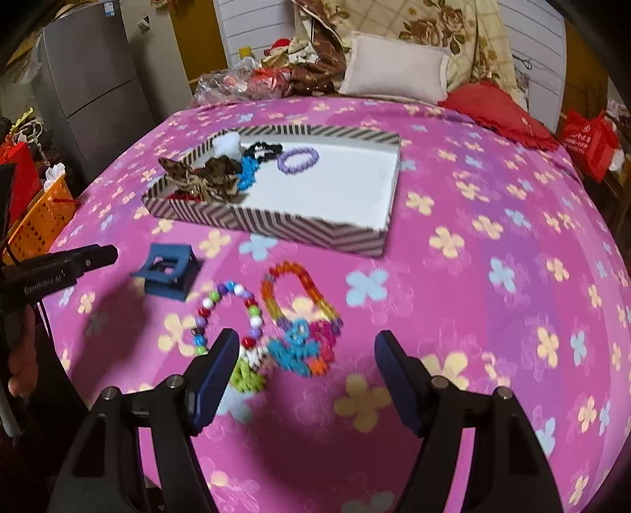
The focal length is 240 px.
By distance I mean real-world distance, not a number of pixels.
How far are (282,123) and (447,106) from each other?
0.56 metres

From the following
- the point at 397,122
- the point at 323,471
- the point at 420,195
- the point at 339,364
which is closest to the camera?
the point at 323,471

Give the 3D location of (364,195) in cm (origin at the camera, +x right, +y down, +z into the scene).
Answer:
(7.0, -8.8, 26.9)

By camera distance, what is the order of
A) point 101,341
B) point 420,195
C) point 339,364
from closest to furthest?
point 339,364
point 101,341
point 420,195

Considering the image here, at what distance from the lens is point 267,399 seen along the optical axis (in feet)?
0.49

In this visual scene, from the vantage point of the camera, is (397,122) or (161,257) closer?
(161,257)

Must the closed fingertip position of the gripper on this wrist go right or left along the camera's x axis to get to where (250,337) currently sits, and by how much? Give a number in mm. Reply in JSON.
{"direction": "left", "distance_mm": 42}

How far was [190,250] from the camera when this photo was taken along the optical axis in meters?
0.21

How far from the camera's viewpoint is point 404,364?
8.3 cm

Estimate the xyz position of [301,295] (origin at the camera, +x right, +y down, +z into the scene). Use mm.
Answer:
(-2, 21, 199)

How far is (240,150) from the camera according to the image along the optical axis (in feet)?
1.13

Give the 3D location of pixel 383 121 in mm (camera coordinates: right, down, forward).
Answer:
(169, -317, 425)

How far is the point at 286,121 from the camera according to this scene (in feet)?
1.57

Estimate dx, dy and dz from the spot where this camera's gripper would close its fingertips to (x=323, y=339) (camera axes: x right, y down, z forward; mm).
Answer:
(13, 14, 41)

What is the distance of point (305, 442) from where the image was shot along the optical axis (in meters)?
0.13

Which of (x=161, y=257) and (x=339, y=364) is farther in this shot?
(x=161, y=257)

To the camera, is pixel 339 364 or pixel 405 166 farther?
pixel 405 166

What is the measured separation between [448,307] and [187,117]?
93.8 cm

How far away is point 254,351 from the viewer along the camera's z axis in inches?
6.34

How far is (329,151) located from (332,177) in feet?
0.26

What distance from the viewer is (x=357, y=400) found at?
14.2cm

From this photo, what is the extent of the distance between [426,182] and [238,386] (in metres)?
0.31

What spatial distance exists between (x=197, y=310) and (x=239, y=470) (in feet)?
0.46

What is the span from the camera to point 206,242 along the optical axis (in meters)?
0.26

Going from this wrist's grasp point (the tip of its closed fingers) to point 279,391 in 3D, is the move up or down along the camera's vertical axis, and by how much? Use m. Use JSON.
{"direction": "down", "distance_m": 0.048}

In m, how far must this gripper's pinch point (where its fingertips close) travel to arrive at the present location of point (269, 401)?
0.06

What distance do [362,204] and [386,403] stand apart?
8.02 inches
